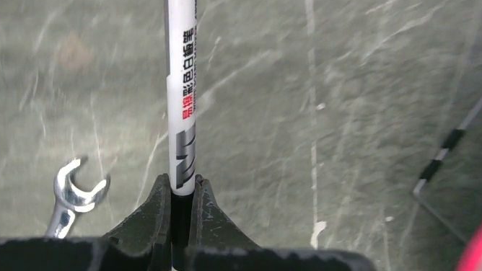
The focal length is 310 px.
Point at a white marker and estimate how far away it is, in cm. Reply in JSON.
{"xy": [174, 20], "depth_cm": 9.1}
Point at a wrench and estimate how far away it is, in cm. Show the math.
Location: (76, 202)
Edge pixels: (54, 182), (84, 212)
Size in pixels = √((84 − 54)² + (212 − 182)²) = 42 px
True size ≈ 3.9 cm
Depth = focal length × true size / size in pixels = 310 × 3.9 / 42 = 28.8 cm
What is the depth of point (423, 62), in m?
0.345
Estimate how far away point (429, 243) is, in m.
0.338
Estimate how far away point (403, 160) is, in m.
0.338
